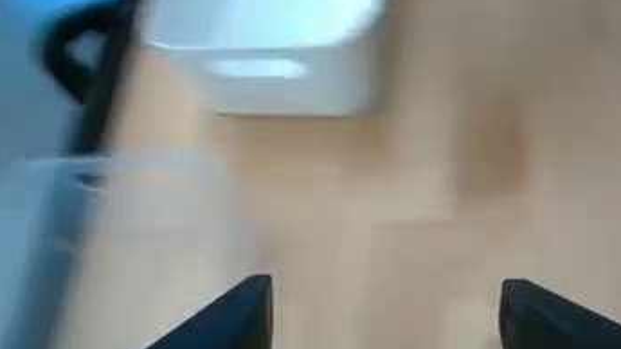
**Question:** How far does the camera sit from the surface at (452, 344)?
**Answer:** around 12.0 inches

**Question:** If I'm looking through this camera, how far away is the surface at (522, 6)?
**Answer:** around 15.5 inches

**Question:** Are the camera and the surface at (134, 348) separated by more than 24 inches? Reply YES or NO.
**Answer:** NO

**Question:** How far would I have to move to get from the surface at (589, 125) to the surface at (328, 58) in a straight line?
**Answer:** around 6.3 inches

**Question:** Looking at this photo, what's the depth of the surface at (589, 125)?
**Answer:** around 13.5 inches

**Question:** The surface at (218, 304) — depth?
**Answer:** around 3.6 inches

